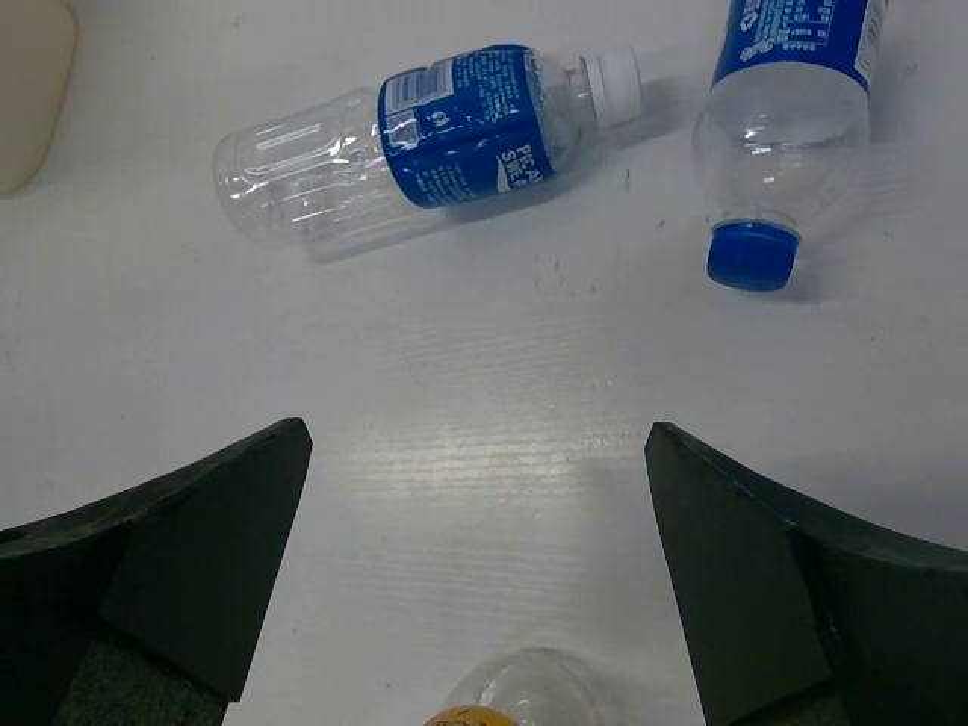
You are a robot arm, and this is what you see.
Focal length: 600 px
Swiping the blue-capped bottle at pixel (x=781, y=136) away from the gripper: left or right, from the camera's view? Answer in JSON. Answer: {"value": "right"}
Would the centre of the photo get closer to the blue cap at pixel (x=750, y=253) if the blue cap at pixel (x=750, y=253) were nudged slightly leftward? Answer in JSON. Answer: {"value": "yes"}
